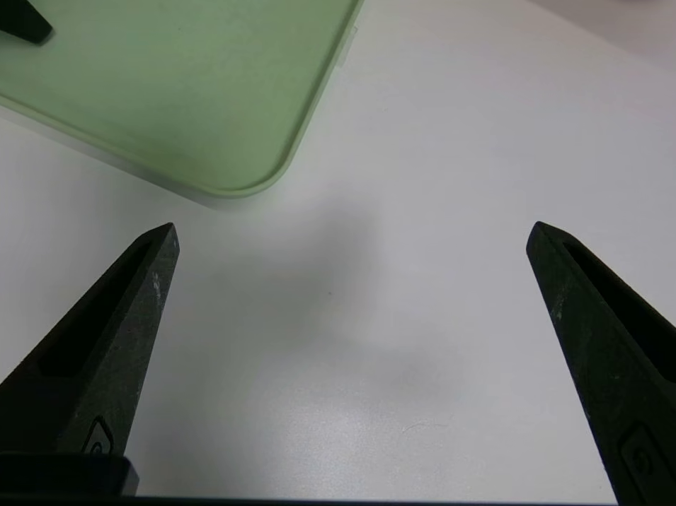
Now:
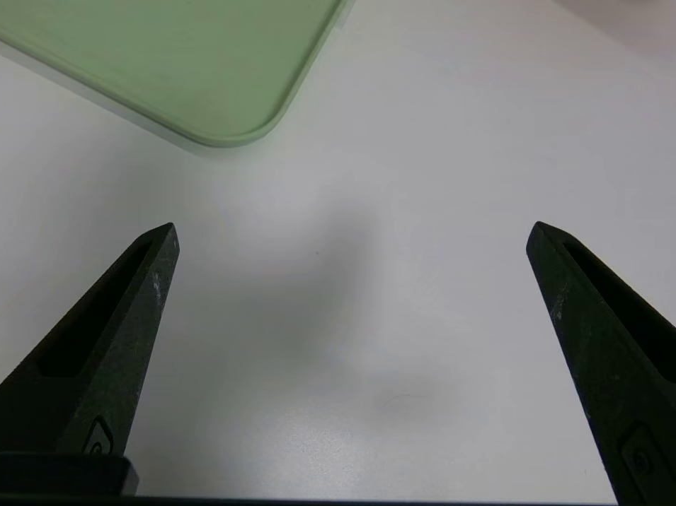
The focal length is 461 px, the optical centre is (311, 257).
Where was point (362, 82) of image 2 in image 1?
[363, 119]
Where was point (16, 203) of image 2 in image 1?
[47, 267]
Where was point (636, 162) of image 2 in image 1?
[643, 173]
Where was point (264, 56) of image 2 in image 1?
[267, 103]
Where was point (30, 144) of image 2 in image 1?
[56, 210]
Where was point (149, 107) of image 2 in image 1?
[161, 165]
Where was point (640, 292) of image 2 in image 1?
[650, 306]
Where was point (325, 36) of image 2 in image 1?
[324, 78]
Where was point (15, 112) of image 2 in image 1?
[39, 181]
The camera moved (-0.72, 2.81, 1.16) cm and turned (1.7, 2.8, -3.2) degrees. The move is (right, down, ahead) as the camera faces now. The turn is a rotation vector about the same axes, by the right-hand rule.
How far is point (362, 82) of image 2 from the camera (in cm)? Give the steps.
Match in image 1: (363, 119)
Lens distortion: small
Without the rotation = (363, 119) rotated by (-1.7, -2.8, 3.2) degrees = (347, 137)
Parallax in y = 137 − 82 = 55 px
Pixels from centre = 137 − 257 = -120 px
Depth = (focal length × move down − pixels from centre × move ahead) ÷ parallax = (461 × 2.81 − (-120) × 1.16) ÷ 55 = (1295.41 − (-139.2)) ÷ 55 = 1434.61 ÷ 55 = 26.1 cm
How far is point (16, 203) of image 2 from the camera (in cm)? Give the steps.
Match in image 1: (47, 267)
Lens distortion: small
Without the rotation = (47, 267) rotated by (-1.7, -2.8, 3.2) degrees = (15, 265)
Parallax in y = 265 − 203 = 62 px
Pixels from centre = 265 − 257 = 8 px
Depth = (focal length × move down − pixels from centre × move ahead) ÷ parallax = (461 × 2.81 − 8 × 1.16) ÷ 62 = (1295.41 − 9.28) ÷ 62 = 1286.13 ÷ 62 = 20.7 cm
